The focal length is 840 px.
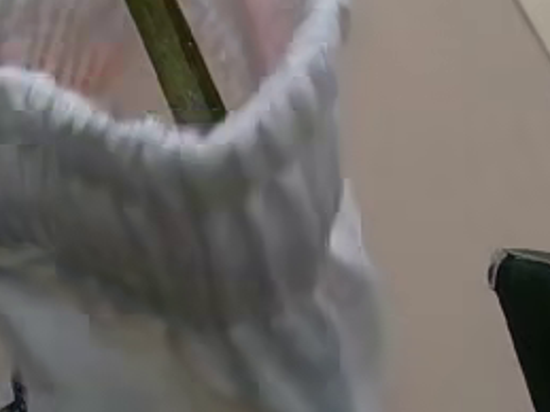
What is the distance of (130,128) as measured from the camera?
74 mm

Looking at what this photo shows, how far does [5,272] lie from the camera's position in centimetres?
9.1

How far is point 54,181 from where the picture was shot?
0.259 feet

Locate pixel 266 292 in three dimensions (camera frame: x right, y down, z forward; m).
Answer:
(-0.001, 0.009, 0.085)

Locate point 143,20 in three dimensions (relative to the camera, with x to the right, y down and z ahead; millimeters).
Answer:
(-15, -21, 95)

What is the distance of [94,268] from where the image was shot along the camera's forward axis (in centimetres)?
8.7

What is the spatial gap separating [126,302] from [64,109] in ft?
0.080

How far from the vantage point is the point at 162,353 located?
0.092 meters

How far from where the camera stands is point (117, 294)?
8.9 cm

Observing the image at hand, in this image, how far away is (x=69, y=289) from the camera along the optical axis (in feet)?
0.298

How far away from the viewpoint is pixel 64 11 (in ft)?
0.335

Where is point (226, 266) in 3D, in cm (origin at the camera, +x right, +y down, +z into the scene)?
(-0.5, 0.6, 8.1)

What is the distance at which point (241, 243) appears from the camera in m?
0.079
